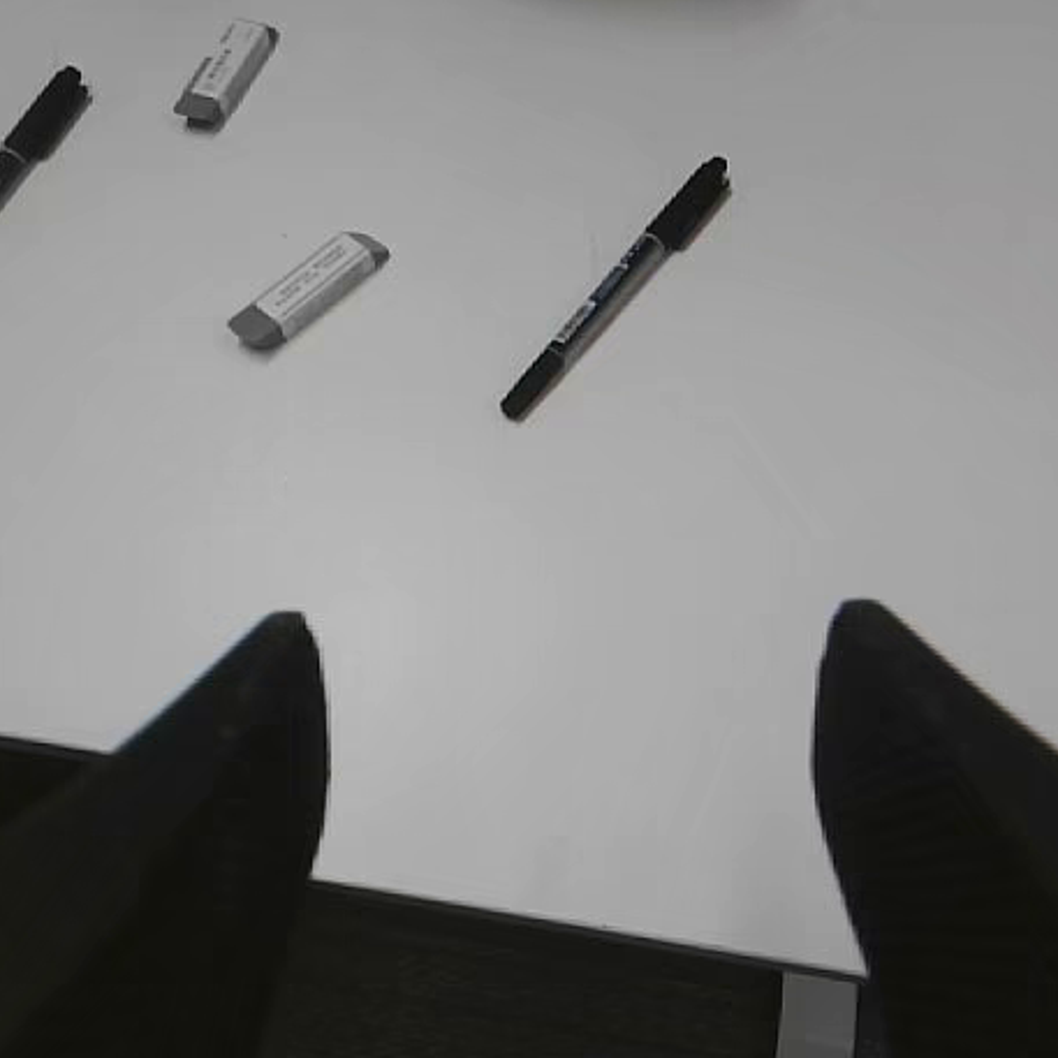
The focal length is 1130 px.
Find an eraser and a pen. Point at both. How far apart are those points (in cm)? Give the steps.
Eraser: at (309, 288), depth ≈ 40.7 cm
Pen: at (619, 288), depth ≈ 40.9 cm
Difference in the image plane ≈ 11.1 cm
Depth difference = 40.9 - 40.7 = 0.2 cm
Straight-line distance = sqrt(difference in the image plane^2 + depth difference^2) = sqrt(11.1^2 + 0.2^2) = 11.1 cm
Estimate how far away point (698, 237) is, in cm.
43.0
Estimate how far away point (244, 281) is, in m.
0.421
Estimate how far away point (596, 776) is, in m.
0.328
